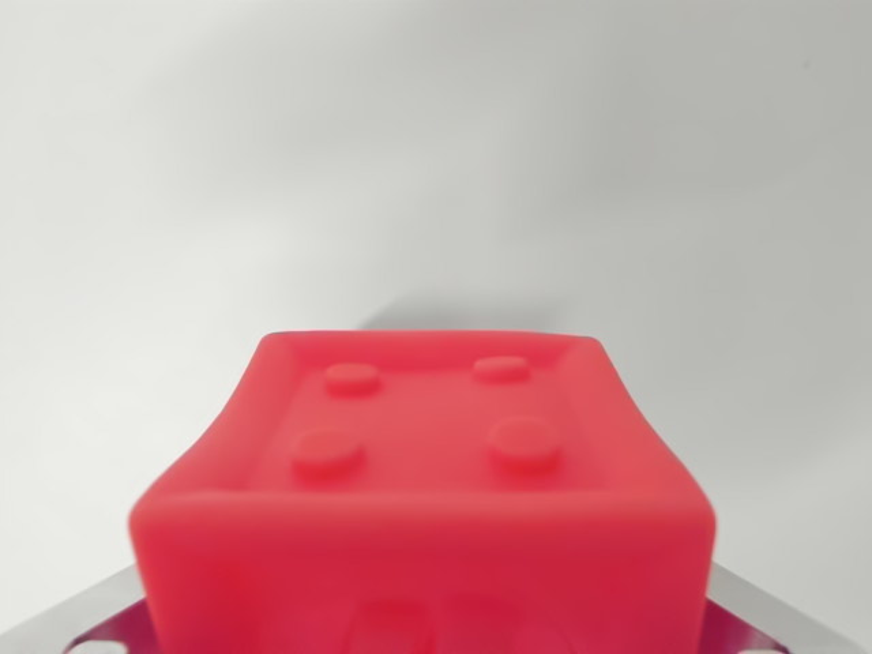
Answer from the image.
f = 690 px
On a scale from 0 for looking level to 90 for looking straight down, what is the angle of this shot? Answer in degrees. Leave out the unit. 73
